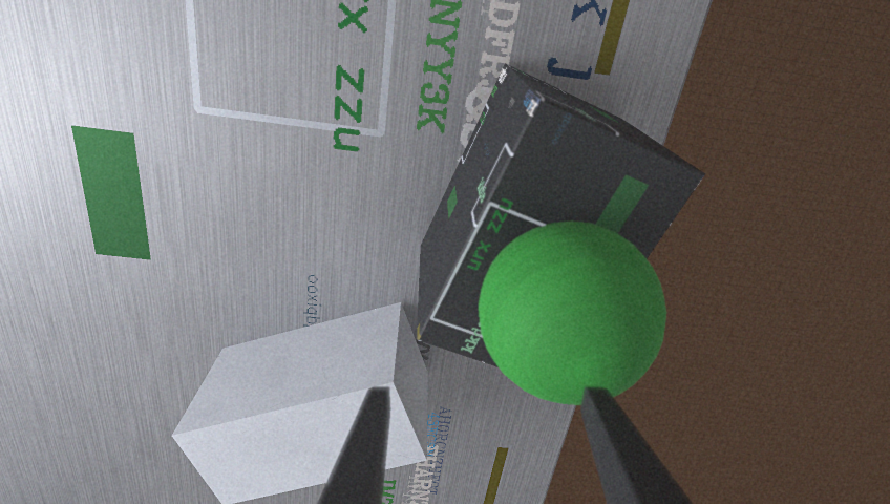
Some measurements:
Q: left or right for the spot at [215, 455]
Tell me briefly.
A: Relative to the gripper, the spot at [215, 455] is on the left.
Q: left or right for the box at [534, 186]
Tell me briefly.
A: Relative to the gripper, the box at [534, 186] is on the right.
Q: left or right for the block at [303, 404]
Tell me briefly.
A: Relative to the gripper, the block at [303, 404] is on the left.
Q: left or right for the spot at [419, 104]
Tell me briefly.
A: Relative to the gripper, the spot at [419, 104] is on the left.
Q: left or right for the ball
Tell me briefly.
A: Relative to the gripper, the ball is on the right.
Q: left or right for the spot at [508, 44]
Tell me briefly.
A: Relative to the gripper, the spot at [508, 44] is on the right.
